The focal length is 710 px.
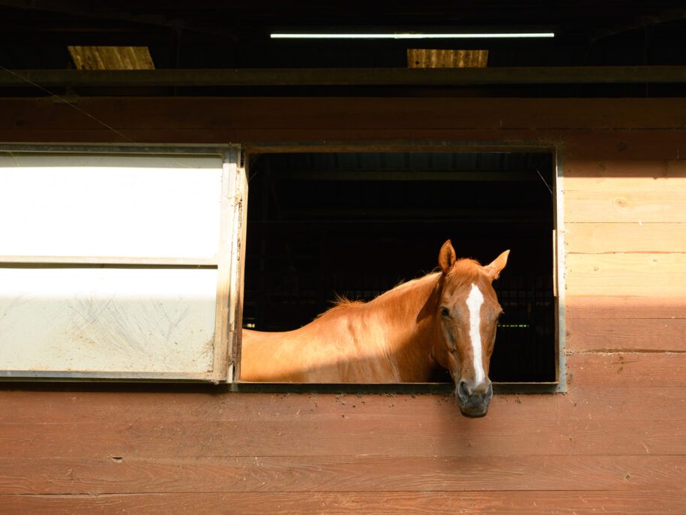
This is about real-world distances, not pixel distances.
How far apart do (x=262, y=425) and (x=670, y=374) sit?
1.94 meters

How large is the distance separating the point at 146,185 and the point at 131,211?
6.0 inches

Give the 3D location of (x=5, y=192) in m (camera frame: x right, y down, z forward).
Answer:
(-1.68, -0.32, 3.55)

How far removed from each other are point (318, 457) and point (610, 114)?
2.24 metres

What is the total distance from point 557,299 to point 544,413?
1.77 ft

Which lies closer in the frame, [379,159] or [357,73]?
[357,73]

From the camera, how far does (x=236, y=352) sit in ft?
11.1

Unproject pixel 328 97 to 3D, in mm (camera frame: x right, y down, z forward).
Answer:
(-73, -819, 3649)

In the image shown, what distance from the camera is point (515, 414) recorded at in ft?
10.8

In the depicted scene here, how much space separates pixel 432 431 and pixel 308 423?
0.58 m

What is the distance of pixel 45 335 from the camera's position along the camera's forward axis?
3.39 metres

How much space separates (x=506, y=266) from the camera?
8.18 m

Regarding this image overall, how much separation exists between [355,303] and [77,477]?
176 cm

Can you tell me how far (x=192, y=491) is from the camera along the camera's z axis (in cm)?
328

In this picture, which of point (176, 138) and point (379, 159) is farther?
point (379, 159)

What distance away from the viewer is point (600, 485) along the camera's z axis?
3.24 m

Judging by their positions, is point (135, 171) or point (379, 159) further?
point (379, 159)

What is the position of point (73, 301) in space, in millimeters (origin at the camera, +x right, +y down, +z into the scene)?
(-1296, 212, 3430)

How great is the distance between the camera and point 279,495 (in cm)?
327

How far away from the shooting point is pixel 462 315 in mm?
3255

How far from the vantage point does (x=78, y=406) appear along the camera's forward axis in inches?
133
